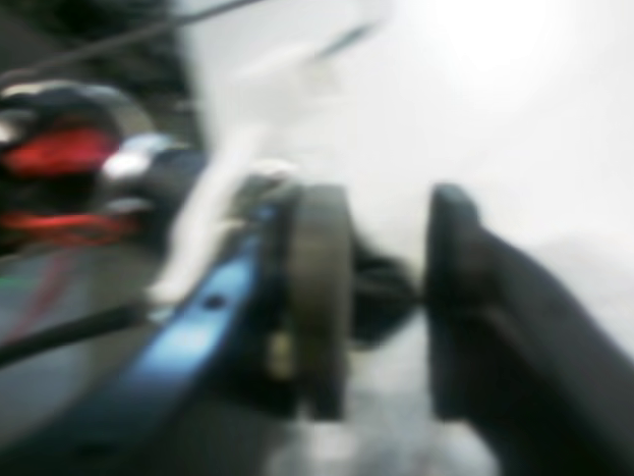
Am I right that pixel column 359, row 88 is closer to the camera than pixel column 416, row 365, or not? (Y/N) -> N
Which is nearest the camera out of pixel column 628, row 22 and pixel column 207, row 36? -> Weighing pixel column 628, row 22 against pixel column 207, row 36 for camera distance, the nearer is pixel column 628, row 22.
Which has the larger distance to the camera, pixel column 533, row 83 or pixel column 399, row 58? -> Of pixel column 533, row 83 and pixel column 399, row 58, the more remote from the camera is pixel column 399, row 58.
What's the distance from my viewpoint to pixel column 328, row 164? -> Pixel column 328, row 164 sits 15.2 inches from the camera.
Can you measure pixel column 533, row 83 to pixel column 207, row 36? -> Pixel column 533, row 83 and pixel column 207, row 36 sit about 15.8 inches from each other.
